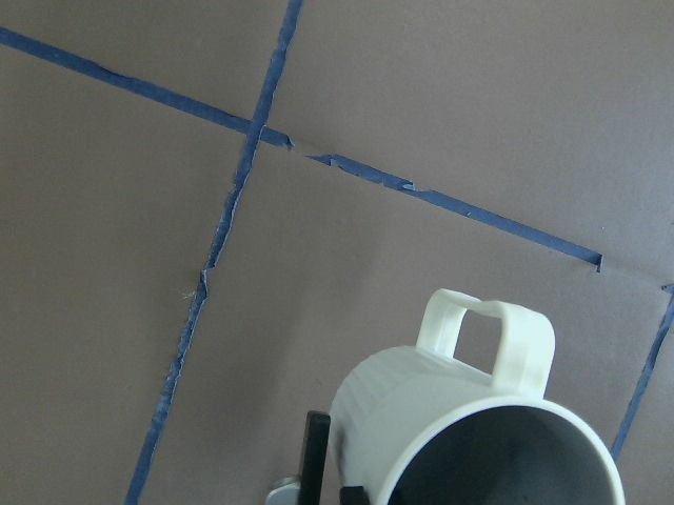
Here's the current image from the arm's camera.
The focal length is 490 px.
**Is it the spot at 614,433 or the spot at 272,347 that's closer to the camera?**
The spot at 272,347.

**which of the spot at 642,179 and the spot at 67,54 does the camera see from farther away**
The spot at 642,179.

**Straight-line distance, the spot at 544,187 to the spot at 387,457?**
30.5 centimeters.

